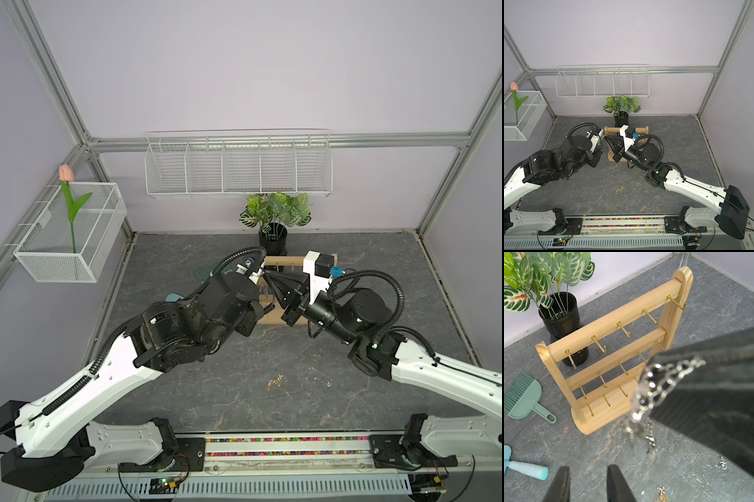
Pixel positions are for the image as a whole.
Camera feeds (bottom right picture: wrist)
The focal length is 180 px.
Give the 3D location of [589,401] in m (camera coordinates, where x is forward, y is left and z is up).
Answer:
(0.381, 0.087, -0.051)

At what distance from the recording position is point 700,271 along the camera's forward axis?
0.72 meters

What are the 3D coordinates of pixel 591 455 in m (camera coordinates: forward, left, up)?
(0.412, 0.091, -0.173)

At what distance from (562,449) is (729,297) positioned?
0.66m

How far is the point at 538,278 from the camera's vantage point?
0.32m

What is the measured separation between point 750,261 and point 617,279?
1.398ft

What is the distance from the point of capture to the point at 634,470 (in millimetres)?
406

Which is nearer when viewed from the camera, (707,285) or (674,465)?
(674,465)

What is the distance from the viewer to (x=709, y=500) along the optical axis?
394 millimetres

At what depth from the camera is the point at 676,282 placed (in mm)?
275

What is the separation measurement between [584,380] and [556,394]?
217 mm

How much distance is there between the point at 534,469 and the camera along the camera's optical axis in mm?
362

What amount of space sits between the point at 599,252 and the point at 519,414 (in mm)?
551

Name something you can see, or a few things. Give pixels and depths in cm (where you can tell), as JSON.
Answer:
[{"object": "necklace", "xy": [654, 386]}, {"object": "jewelry display stand", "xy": [631, 310], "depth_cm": 25.4}]

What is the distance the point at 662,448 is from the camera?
431 mm

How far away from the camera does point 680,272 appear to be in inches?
10.56

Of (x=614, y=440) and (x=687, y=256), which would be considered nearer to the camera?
(x=614, y=440)

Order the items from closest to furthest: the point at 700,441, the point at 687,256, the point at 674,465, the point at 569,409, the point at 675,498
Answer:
the point at 700,441 < the point at 675,498 < the point at 674,465 < the point at 569,409 < the point at 687,256
